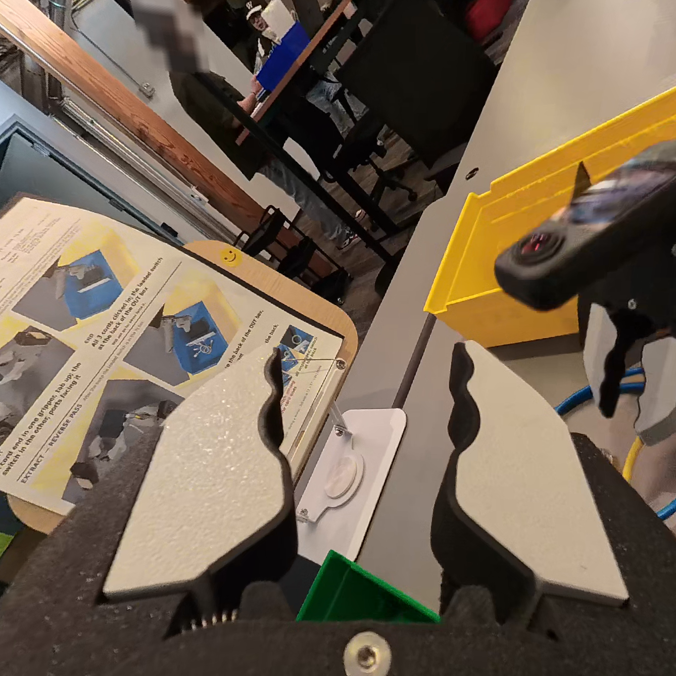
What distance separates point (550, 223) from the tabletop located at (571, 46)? 40.1 inches
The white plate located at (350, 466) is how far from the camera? 22.0 inches
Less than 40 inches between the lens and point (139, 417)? yes
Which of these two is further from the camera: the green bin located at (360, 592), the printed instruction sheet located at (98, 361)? the printed instruction sheet
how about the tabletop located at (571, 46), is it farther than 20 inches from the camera yes
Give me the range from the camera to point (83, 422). 15.8 inches
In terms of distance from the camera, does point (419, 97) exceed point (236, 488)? yes
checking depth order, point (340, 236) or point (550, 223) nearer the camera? point (550, 223)
